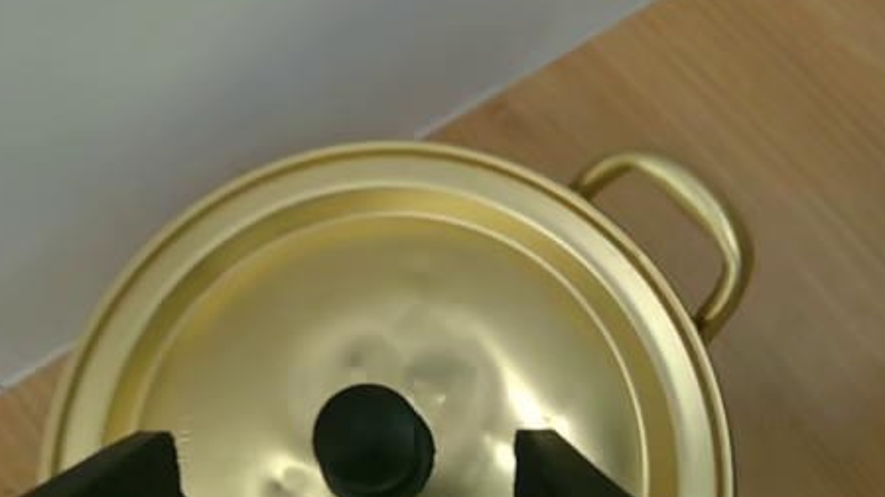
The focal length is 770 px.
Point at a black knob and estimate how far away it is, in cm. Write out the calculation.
Position in the image: (371, 440)
Edges: (326, 402), (417, 493)
Apparent size = sqrt((417 - 326)**2 + (493 - 402)**2) = 129 px
Actual size ~ 3.0 cm
Distance from the camera = focal length * actual size / apparent size = 770 * 3.0 / 129 = 17.9 cm
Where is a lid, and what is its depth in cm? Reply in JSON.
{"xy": [345, 332], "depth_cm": 20.6}
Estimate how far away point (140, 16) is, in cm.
17.3
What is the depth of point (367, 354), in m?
0.202
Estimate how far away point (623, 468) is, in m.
0.192
